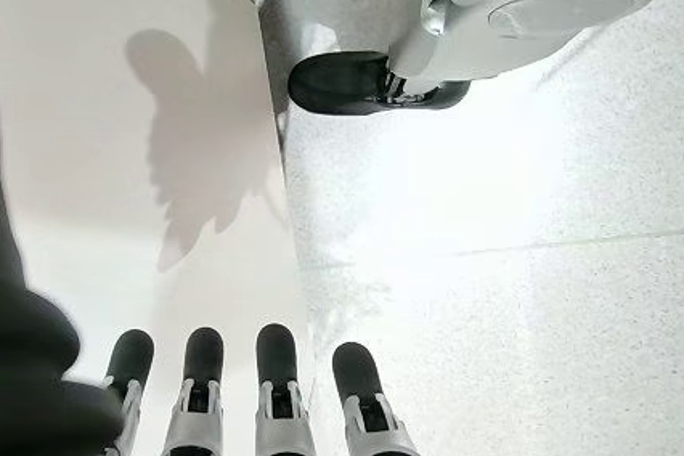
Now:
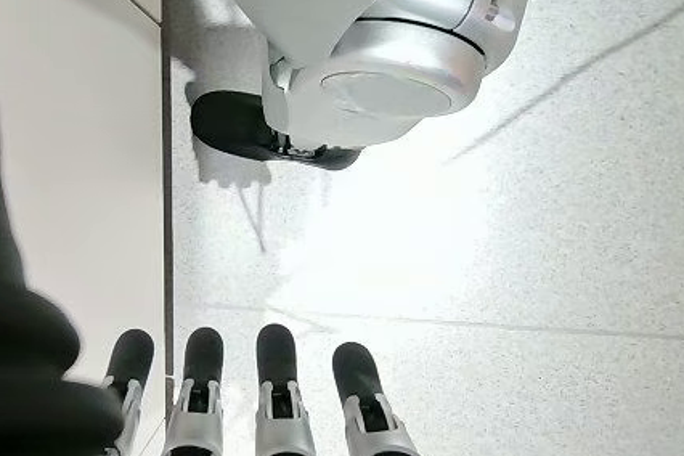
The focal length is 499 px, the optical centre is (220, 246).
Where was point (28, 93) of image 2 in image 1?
[203, 99]
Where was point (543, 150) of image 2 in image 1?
[669, 45]
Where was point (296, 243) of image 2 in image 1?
[412, 189]
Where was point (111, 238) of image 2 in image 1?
[261, 215]
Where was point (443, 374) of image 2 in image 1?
[588, 293]
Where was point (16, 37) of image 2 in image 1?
[192, 51]
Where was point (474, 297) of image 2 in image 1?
[612, 211]
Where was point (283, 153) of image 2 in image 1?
[391, 102]
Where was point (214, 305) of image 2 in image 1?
[337, 264]
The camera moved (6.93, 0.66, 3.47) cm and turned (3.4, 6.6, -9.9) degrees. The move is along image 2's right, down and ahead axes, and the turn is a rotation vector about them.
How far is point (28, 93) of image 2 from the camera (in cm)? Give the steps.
Match in image 1: (203, 99)
Lens distortion: small
With the camera's turn undone = (203, 99) rotated by (-3.4, -6.6, 9.9) degrees = (169, 124)
Shift in x = 169 - 28 = 141 px
Pixels from centre = 169 - 220 = -51 px
Depth = (focal length × move right - pixels from centre × move ahead) / shift = (499 × 6.93 - (-51) × 3.47) / 141 = (3458.07 - (-176.97)) / 141 = 3635.04 / 141 = 25.8 cm
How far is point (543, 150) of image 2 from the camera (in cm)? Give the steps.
Match in image 1: (669, 45)
Lens distortion: too large to triangulate
Depth by eye ≈ 51.6 cm
